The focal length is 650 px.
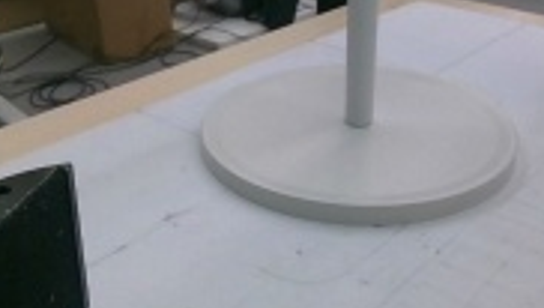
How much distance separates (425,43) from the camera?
612mm

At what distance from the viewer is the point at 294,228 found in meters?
0.353

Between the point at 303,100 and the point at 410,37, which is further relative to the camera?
the point at 410,37

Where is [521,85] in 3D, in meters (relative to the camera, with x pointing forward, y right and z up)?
(0.523, 0.206, 0.056)

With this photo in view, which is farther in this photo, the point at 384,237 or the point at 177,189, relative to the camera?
the point at 177,189

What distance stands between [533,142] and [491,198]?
0.284ft

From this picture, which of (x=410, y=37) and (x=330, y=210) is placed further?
(x=410, y=37)

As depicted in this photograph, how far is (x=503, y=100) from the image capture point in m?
0.496

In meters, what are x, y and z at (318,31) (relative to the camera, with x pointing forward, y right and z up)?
(0.655, 0.048, 0.123)

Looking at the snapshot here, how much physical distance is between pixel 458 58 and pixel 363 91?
0.197m

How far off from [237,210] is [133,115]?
151 millimetres

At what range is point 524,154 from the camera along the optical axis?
0.422 m

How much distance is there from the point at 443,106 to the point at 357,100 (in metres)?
0.076

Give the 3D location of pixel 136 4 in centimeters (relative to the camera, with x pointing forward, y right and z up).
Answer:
(230.0, -46.9, 52.0)

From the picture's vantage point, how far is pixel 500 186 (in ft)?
1.256

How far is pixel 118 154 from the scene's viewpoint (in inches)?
16.96

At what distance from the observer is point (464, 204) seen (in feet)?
1.193

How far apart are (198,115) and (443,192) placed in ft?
0.652

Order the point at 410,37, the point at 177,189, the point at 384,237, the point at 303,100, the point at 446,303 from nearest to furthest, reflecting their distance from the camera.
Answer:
the point at 446,303 < the point at 384,237 < the point at 177,189 < the point at 303,100 < the point at 410,37

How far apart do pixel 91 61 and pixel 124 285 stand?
2163 mm

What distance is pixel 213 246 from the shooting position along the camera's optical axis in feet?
1.116

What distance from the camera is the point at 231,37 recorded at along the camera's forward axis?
243.2cm

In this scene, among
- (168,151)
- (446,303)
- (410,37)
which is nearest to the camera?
(446,303)
